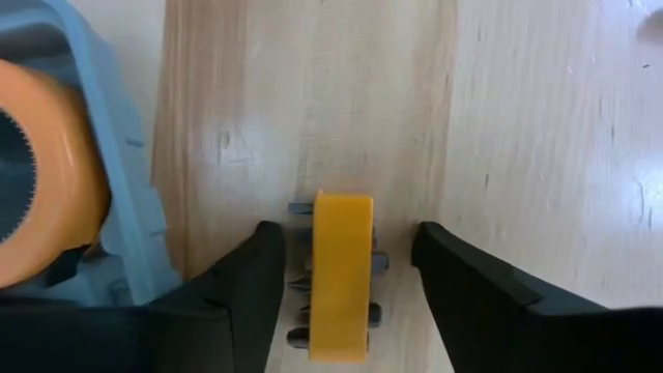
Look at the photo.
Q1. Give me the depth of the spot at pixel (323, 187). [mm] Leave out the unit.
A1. 101

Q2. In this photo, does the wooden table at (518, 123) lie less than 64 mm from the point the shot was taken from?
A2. Nope

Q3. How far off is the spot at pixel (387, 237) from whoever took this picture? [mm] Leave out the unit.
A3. 101

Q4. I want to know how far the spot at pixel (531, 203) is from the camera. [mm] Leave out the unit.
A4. 101

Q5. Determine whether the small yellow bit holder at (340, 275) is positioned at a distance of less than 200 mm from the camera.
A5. Yep

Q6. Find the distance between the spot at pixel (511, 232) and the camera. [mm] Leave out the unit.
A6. 101

